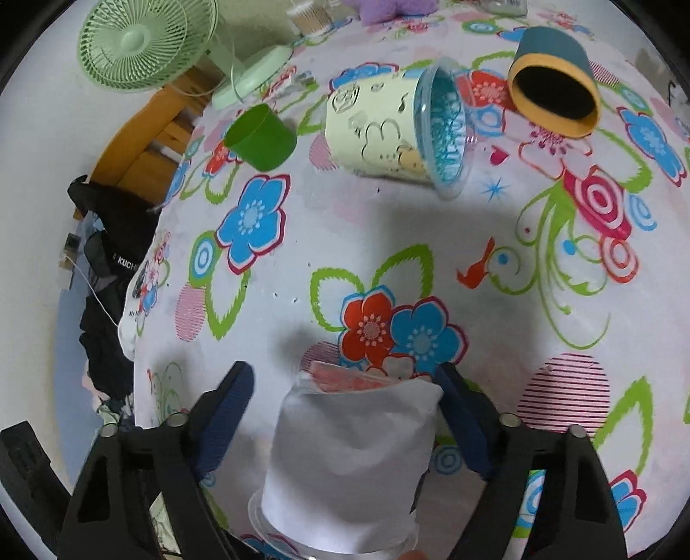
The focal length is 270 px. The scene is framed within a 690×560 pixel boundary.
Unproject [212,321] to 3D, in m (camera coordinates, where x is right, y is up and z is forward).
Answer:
(-0.109, -0.022, 0.203)

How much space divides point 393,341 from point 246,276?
123 mm

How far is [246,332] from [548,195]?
0.717 ft

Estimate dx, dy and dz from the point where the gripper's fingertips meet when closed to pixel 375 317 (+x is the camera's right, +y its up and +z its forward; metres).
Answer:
(0.017, 0.024, 0.014)

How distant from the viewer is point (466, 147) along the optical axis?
13.6cm

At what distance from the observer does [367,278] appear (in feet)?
0.49

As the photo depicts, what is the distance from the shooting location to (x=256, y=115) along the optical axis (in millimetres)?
193

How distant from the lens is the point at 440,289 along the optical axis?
131 millimetres

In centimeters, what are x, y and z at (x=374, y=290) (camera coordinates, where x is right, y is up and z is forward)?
(1.8, 0.3, 14.7)

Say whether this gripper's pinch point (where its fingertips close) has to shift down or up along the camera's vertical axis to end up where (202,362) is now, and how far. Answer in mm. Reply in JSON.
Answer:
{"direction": "down", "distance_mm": 21}

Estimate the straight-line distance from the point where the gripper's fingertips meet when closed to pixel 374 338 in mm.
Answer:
24

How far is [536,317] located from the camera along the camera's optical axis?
0.10 m

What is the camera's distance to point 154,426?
221 mm

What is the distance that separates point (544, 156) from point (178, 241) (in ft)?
1.17

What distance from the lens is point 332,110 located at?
0.12m

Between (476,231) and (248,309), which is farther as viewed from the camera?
(248,309)

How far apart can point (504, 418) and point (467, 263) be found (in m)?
0.08

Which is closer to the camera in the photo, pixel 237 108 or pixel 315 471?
pixel 315 471

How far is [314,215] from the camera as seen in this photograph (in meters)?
0.18

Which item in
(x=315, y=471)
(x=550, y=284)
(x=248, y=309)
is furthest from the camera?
(x=248, y=309)

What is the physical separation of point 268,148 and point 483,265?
0.19 meters

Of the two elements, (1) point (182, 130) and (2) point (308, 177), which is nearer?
(2) point (308, 177)

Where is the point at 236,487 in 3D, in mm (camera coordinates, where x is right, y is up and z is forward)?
(-85, -153, 158)

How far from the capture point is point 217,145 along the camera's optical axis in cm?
29.0

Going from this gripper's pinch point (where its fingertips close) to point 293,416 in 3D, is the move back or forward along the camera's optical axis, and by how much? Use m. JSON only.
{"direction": "back", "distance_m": 0.036}

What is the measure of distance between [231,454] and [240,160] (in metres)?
0.28

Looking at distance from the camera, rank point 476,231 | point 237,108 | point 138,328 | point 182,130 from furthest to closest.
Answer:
point 182,130
point 237,108
point 138,328
point 476,231
